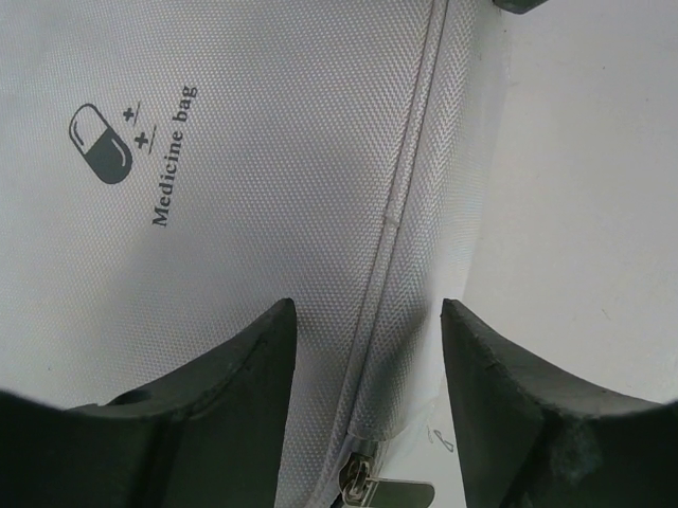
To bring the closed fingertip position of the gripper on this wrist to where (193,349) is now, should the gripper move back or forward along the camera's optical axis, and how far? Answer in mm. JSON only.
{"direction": "forward", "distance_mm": 24}

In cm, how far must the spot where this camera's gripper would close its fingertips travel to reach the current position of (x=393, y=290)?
1.1

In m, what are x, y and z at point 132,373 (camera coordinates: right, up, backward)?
(-0.080, -0.047, -0.185)

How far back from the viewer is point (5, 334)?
220mm

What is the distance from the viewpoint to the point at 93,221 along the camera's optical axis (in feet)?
0.648

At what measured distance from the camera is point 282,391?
0.392 ft

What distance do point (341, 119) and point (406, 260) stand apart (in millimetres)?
52

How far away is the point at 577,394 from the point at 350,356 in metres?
0.086

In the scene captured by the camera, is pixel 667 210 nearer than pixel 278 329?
No

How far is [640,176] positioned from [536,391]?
16.3 centimetres

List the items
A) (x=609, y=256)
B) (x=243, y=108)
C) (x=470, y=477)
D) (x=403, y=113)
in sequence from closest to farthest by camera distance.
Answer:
(x=470, y=477) < (x=403, y=113) < (x=243, y=108) < (x=609, y=256)

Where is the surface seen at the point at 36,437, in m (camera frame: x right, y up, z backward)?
(-0.026, -0.016, -0.041)

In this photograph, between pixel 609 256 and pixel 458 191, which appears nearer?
pixel 458 191

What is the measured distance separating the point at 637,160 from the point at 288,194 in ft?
0.504

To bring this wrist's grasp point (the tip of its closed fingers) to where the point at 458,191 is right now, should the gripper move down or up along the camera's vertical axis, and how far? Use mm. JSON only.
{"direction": "up", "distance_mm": 42}

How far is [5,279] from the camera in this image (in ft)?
0.729

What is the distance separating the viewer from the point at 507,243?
0.210m

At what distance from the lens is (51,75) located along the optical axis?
21.3 centimetres

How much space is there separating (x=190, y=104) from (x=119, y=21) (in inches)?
2.27

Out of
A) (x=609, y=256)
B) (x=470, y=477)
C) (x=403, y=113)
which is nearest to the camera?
(x=470, y=477)

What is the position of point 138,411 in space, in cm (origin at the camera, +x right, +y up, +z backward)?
(-2.7, -2.2, -6.4)

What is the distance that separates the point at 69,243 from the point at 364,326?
5.45 inches

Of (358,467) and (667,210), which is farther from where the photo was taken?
(667,210)

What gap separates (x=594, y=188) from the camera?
0.197 m

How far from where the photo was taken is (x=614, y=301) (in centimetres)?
18.9

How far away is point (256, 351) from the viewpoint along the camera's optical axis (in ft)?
0.331

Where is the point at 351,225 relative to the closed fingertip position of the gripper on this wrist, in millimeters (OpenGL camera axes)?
(-6, 28, -1)
